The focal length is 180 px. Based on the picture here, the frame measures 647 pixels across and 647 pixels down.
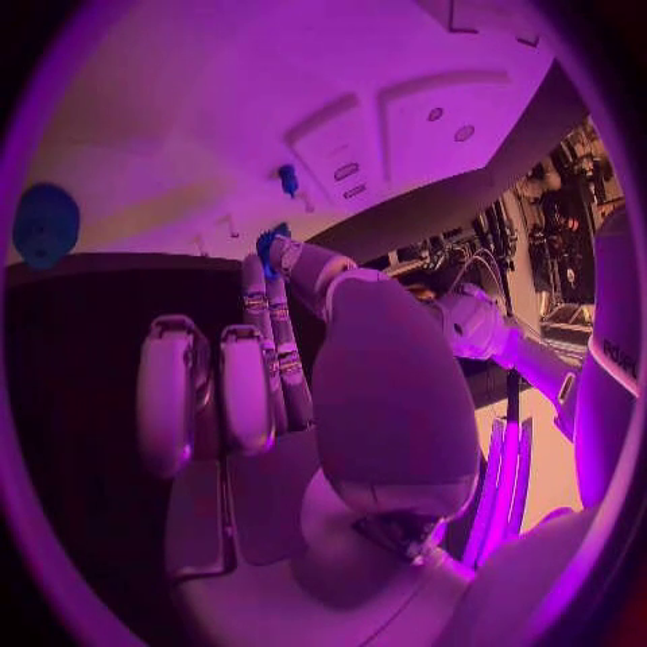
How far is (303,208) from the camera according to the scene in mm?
194

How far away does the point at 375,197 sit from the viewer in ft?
0.68

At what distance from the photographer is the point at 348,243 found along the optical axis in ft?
1.22

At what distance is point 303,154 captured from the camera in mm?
111

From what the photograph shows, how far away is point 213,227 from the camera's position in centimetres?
15.7

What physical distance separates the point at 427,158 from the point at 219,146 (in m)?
0.19

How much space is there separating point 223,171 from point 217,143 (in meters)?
0.02

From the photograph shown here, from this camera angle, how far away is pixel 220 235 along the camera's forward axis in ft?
0.58

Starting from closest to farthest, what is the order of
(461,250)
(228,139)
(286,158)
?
1. (228,139)
2. (286,158)
3. (461,250)

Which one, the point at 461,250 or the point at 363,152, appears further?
the point at 461,250

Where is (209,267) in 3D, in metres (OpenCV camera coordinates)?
(-0.161, -0.066, 0.236)

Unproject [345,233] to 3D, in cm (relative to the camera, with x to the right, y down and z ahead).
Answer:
(4.9, -13.1, 31.4)

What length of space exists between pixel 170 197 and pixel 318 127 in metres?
0.11

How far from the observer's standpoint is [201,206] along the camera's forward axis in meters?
0.12

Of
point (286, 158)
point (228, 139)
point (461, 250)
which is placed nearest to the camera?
point (228, 139)

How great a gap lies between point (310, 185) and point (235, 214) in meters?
0.08

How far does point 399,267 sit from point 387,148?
4.666 feet

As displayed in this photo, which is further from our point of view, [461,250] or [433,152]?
[461,250]

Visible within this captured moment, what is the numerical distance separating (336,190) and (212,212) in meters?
0.12

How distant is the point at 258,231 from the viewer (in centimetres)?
20.5

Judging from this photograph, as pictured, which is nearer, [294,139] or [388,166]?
[294,139]

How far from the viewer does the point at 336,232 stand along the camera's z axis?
0.30 metres

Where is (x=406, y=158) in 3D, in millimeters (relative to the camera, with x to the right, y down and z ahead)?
(86, -129, 138)
